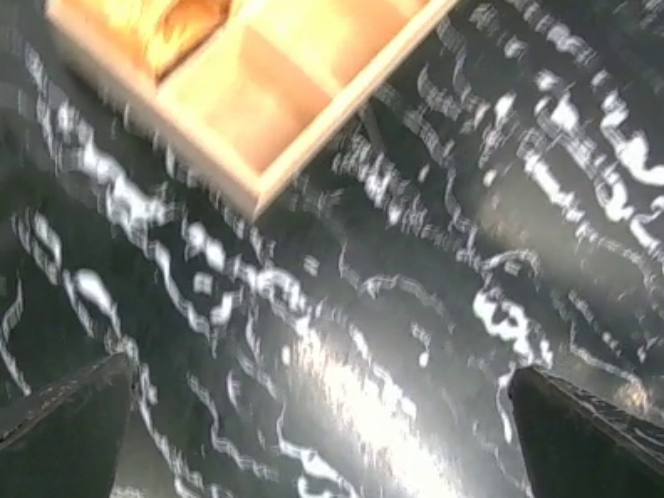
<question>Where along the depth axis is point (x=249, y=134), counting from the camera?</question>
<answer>42.0 centimeters</answer>
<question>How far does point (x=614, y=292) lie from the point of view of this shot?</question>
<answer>46.6 centimeters</answer>
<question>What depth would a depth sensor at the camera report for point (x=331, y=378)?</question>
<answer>41.0 centimeters</answer>
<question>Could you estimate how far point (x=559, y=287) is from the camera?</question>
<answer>45.7 centimeters</answer>
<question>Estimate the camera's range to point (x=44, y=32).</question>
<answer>41.7 centimeters</answer>
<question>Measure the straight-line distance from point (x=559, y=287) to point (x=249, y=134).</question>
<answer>23.7 centimeters</answer>
